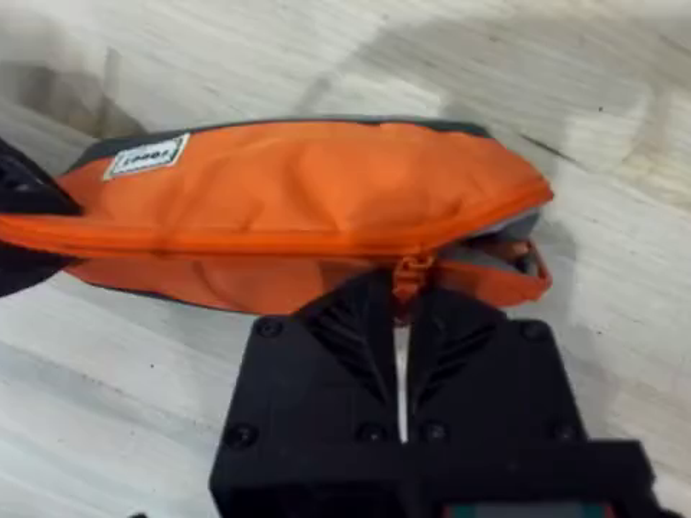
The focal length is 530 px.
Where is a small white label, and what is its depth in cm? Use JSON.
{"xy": [156, 156], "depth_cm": 22.5}
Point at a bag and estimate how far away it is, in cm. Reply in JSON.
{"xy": [245, 213], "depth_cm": 18.8}
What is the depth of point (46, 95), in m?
0.27
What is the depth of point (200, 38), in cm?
25.3
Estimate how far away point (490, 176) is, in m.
0.20
